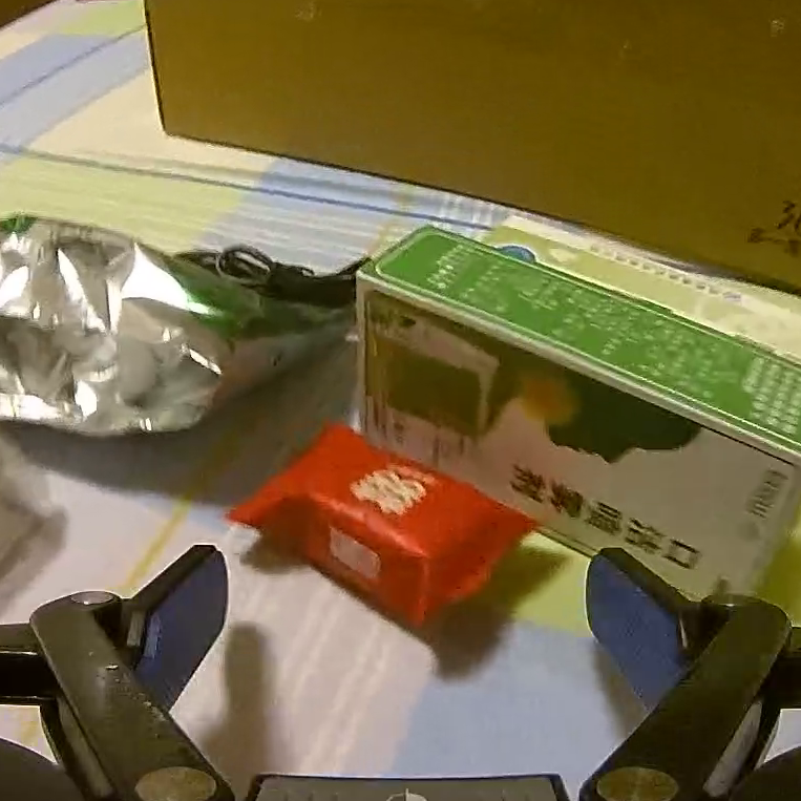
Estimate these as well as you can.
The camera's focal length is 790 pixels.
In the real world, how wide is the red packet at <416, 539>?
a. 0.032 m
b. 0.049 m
a
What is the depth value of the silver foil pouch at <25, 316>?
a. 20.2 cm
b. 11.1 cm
a
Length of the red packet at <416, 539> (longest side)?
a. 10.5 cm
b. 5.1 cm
b
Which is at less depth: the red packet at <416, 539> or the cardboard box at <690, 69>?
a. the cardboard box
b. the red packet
b
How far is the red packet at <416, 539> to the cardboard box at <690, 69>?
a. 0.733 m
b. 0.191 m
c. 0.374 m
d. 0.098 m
b
